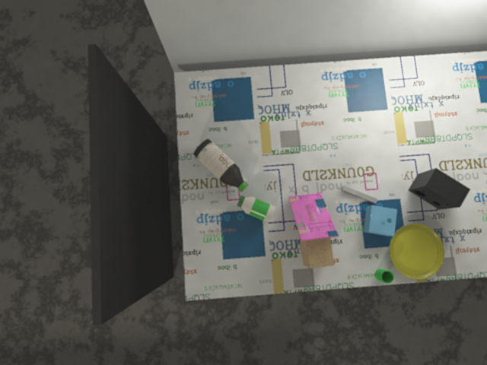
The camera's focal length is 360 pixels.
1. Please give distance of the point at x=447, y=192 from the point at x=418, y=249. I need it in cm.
17.6 cm
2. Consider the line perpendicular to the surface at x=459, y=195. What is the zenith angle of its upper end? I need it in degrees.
0°
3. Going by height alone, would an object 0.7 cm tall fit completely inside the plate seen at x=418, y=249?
yes
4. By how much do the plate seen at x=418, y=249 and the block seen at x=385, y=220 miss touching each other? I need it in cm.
0.7 cm
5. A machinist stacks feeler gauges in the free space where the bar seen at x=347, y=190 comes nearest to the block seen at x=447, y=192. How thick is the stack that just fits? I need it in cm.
9.3 cm
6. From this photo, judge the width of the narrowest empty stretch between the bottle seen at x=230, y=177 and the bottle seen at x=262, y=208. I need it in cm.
0.8 cm
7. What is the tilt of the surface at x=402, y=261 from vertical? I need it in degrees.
88°
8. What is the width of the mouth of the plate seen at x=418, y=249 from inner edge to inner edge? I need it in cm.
14.5 cm
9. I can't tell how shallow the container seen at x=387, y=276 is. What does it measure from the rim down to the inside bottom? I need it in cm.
4.5 cm
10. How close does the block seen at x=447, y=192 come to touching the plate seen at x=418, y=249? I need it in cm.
6.1 cm
